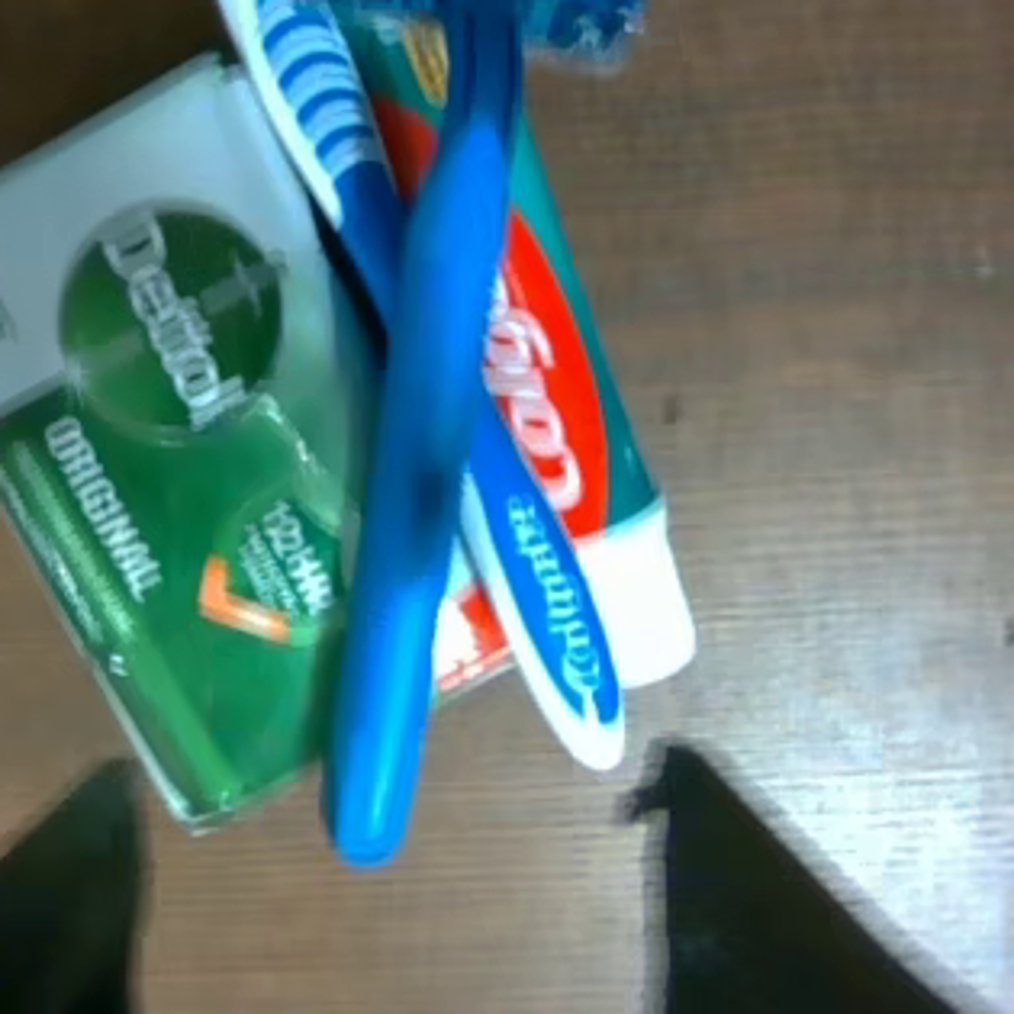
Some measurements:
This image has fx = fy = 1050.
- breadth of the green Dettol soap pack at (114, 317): 1.9 in.
